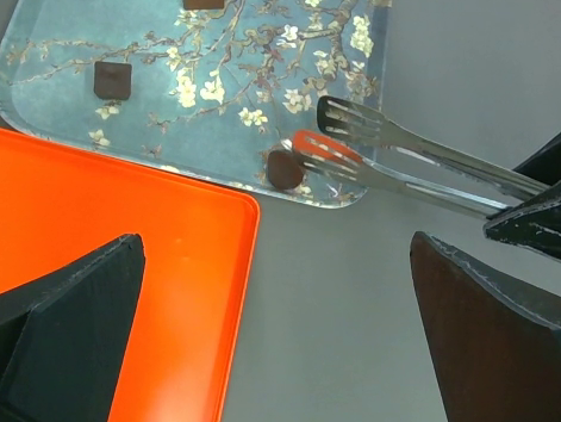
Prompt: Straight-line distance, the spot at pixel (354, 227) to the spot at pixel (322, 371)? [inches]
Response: about 4.7 in

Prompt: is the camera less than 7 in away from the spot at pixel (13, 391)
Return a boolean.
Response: true

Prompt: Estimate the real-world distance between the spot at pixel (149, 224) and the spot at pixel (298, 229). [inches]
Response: about 4.7 in

